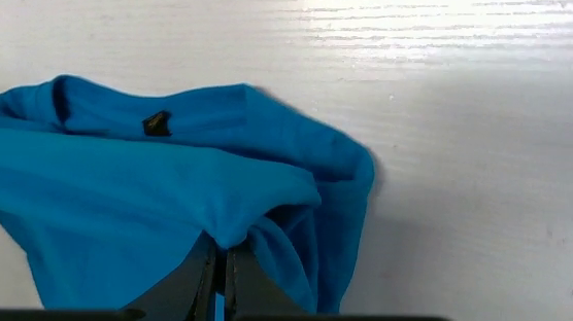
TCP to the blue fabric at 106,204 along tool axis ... 2.4 centimeters
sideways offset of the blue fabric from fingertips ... left by 5.3 centimeters
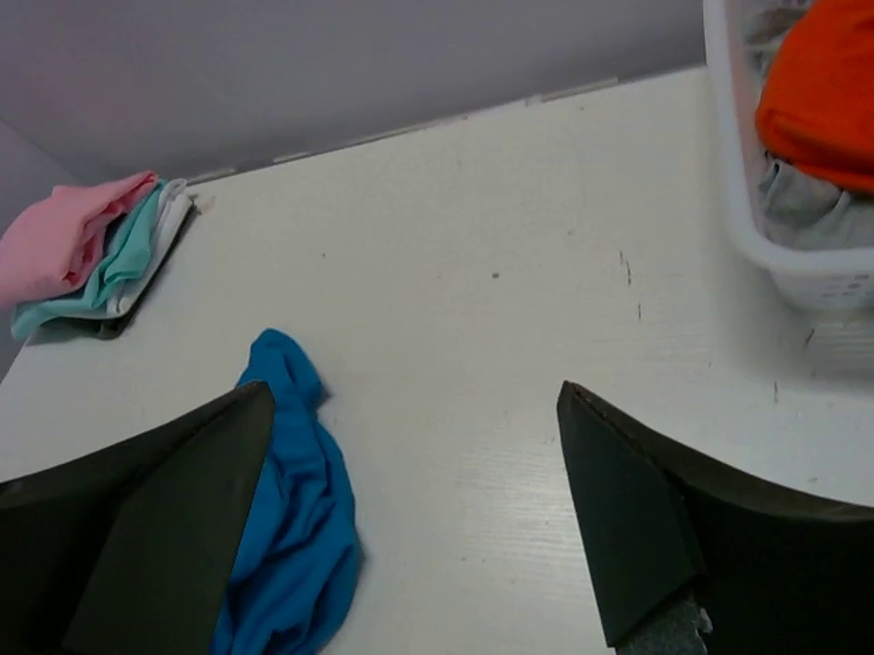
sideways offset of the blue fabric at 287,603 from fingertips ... left by 9.3 centimeters
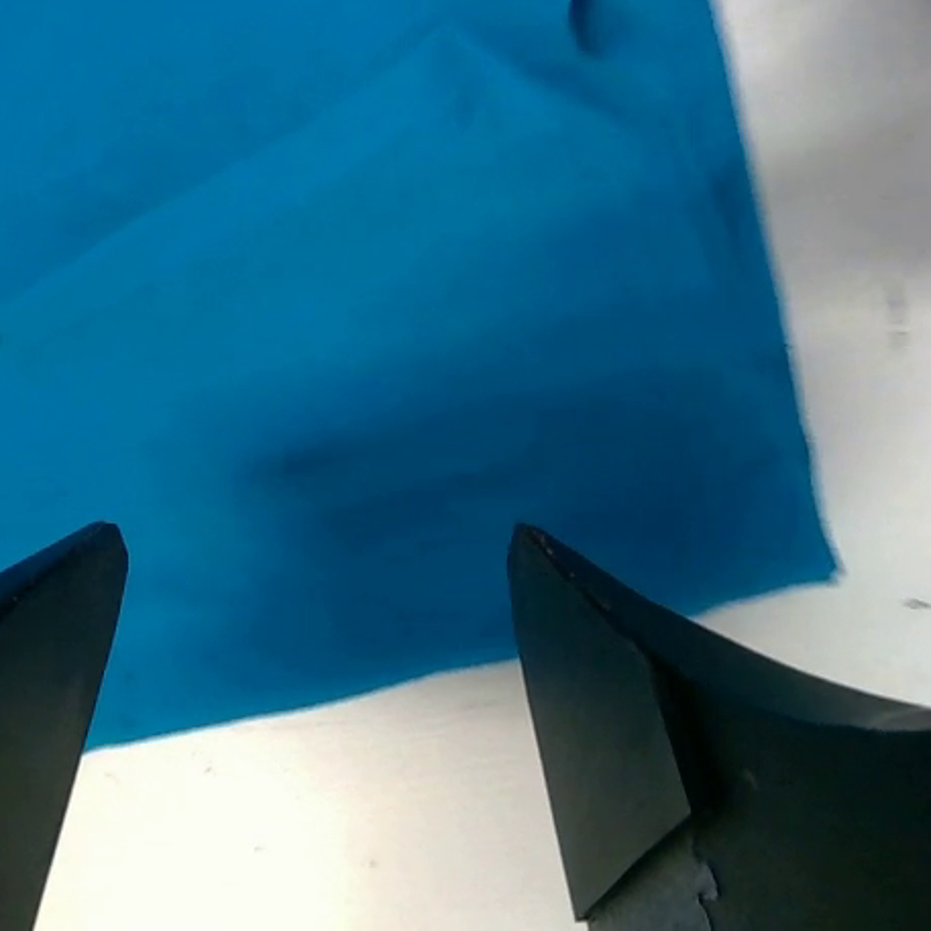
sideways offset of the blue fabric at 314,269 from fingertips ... left by 0.2 centimeters
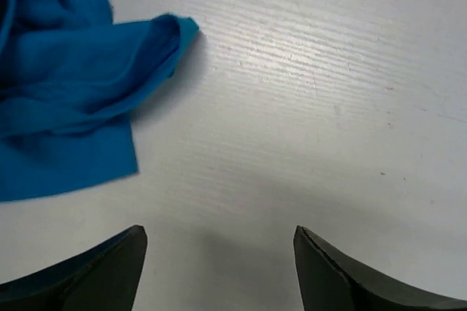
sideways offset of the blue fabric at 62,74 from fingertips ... left by 10.6 centimeters
